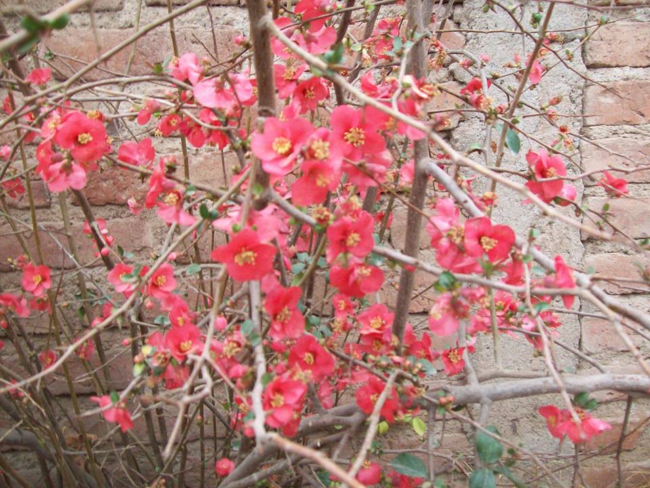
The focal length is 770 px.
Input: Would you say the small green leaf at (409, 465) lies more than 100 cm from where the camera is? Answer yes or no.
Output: no
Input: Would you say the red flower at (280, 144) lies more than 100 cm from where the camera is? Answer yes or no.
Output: no
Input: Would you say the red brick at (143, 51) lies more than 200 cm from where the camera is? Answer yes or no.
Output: no
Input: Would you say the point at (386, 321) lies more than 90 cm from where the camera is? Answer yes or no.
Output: no
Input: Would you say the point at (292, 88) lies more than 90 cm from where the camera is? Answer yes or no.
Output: no
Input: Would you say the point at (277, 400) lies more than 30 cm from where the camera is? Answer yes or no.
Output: yes
